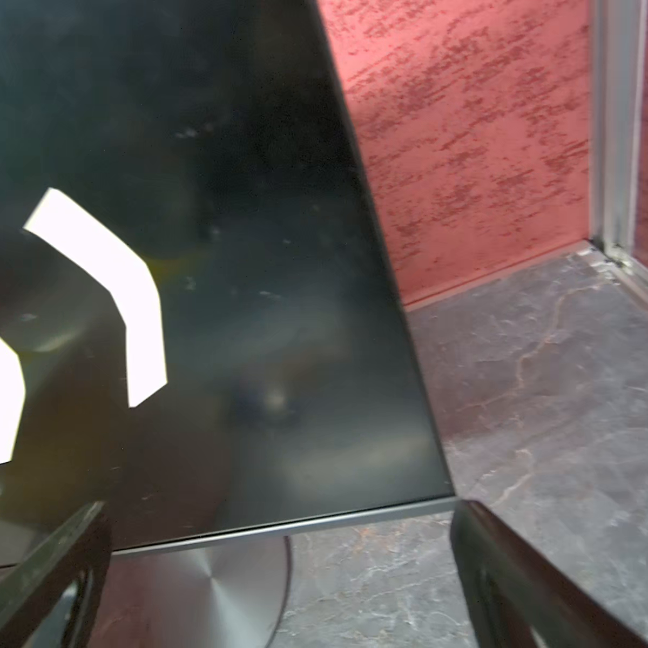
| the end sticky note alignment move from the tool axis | 6.0 centimeters left; 3.0 centimeters up |
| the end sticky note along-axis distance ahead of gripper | 6.4 centimeters |
